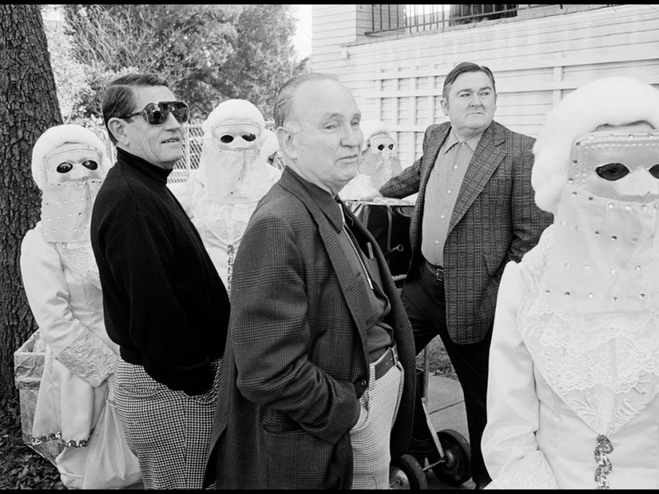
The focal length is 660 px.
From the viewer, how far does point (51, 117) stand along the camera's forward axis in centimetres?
490

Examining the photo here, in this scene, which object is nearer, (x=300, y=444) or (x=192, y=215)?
(x=300, y=444)

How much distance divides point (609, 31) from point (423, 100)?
322 centimetres

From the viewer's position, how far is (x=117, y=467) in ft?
12.1

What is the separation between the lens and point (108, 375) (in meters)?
3.56

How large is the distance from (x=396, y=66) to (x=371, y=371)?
31.3 ft

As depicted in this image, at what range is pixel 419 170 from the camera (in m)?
4.28

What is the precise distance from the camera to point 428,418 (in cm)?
372

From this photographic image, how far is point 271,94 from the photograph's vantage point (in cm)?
3705

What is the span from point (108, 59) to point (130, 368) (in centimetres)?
2617

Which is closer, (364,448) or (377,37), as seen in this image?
(364,448)

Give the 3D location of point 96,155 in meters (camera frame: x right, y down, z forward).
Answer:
(-1.26, -0.49, 3.60)

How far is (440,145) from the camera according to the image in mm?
3912

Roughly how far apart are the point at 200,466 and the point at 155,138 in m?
1.37

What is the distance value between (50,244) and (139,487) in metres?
1.52

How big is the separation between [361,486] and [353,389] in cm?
41

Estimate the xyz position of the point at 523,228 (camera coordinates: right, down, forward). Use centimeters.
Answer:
(100, -9, 344)

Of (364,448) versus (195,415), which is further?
(195,415)

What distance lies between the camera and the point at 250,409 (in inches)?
88.1

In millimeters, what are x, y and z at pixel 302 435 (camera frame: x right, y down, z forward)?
(-88, 610, 2150)

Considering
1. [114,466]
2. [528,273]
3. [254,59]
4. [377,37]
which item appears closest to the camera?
[528,273]

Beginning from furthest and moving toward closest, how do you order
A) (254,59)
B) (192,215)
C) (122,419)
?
(254,59) > (192,215) > (122,419)

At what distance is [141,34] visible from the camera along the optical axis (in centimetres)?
2857
